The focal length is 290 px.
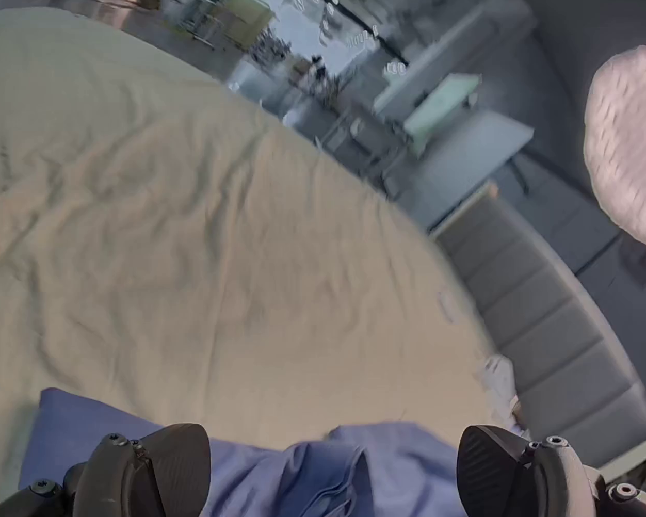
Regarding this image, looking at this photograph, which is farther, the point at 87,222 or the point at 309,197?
the point at 309,197

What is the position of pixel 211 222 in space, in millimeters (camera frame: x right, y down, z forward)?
(-134, -45, 338)

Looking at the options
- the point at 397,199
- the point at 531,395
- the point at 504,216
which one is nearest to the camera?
the point at 531,395

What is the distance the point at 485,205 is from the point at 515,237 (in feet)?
0.80

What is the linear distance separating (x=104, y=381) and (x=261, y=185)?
0.42m

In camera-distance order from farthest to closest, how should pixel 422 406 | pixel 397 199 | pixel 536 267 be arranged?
pixel 397 199 > pixel 536 267 > pixel 422 406

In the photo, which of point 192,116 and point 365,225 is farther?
point 365,225

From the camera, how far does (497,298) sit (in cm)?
89.8

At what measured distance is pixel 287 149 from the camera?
2.626ft

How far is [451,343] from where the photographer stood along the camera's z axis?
644 millimetres

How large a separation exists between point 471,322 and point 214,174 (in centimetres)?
89.2

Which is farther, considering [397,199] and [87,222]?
[397,199]

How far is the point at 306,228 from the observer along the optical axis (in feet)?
1.68

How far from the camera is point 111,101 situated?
1.177ft

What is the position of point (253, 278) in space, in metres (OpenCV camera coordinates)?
(-0.078, 0.022, 0.323)

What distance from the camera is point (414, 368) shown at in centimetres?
44.3

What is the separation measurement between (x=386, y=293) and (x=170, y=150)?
458 mm

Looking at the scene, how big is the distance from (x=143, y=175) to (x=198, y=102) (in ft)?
1.37

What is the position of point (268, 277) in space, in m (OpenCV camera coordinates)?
(-0.065, 0.022, 0.343)

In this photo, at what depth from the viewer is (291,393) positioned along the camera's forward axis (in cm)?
24.8

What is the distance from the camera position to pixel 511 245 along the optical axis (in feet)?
3.11

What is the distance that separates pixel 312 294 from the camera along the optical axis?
15.20 inches

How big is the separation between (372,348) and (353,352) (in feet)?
0.15
